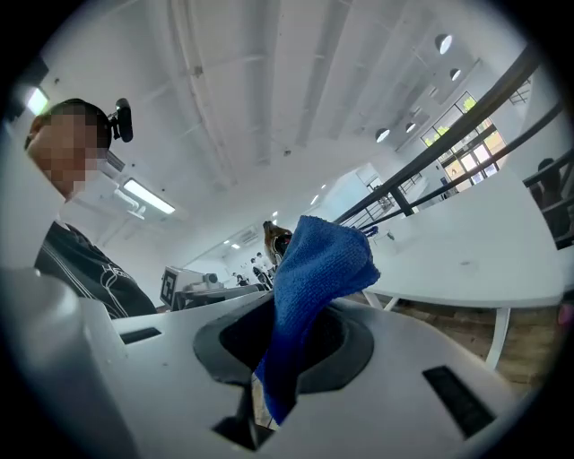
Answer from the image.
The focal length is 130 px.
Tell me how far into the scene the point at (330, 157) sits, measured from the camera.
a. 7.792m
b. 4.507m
b. 4.507m
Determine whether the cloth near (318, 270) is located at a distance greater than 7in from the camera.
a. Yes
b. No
b. No
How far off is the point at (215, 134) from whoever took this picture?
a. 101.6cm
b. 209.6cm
b. 209.6cm
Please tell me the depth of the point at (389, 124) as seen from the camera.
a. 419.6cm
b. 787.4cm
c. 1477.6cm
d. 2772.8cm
a. 419.6cm
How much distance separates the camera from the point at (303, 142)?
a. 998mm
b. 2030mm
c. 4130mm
c. 4130mm
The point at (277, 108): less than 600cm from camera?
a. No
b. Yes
b. Yes
